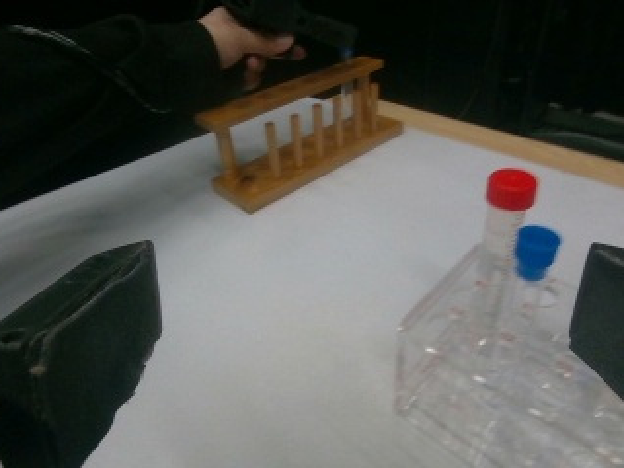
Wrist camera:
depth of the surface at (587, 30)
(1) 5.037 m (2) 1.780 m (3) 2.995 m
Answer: (2)
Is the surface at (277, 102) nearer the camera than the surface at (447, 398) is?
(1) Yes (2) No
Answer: (2)
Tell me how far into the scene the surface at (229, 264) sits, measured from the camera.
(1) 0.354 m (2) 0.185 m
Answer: (1)
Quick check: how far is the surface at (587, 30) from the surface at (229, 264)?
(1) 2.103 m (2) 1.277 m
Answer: (1)
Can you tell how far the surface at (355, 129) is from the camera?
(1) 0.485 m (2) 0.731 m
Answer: (1)
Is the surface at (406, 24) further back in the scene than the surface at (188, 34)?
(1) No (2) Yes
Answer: (2)
